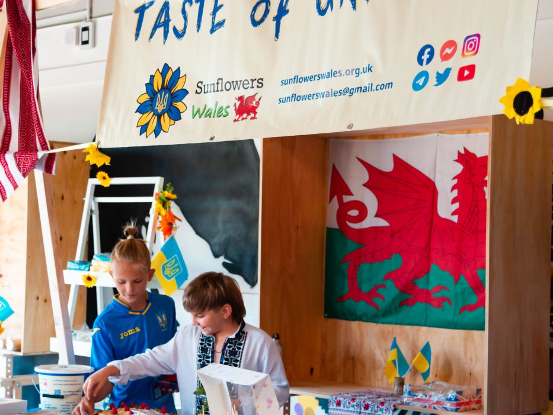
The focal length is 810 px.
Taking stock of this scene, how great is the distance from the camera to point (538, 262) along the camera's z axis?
11.2 ft

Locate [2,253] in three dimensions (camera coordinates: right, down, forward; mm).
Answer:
(-1748, 294, 5057)

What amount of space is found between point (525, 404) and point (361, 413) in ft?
2.16

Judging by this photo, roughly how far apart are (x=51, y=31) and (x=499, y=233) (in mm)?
3317

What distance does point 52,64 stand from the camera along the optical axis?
17.0ft

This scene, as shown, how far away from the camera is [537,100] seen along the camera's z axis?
80.8 inches

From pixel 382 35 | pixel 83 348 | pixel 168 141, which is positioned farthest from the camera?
pixel 83 348

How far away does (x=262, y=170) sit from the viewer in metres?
3.70

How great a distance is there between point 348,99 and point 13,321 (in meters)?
3.08

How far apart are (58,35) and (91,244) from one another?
1.37m

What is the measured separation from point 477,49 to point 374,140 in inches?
60.9

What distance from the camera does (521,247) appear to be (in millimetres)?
3310

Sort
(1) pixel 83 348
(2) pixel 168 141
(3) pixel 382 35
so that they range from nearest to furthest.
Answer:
1. (3) pixel 382 35
2. (2) pixel 168 141
3. (1) pixel 83 348

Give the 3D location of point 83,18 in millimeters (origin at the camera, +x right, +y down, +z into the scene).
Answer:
(-1226, -1207, 5074)

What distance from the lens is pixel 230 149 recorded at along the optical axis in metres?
4.62

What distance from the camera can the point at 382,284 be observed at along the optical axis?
12.9 feet

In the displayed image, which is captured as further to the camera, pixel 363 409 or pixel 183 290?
pixel 183 290

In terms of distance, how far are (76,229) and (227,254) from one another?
40.9 inches

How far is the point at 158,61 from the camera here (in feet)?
10.7

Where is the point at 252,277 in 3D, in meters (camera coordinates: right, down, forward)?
(-0.13, 0.39, 4.49)

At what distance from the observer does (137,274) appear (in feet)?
10.7

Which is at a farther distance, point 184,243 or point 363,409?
point 184,243

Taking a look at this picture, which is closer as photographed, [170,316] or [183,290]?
[170,316]
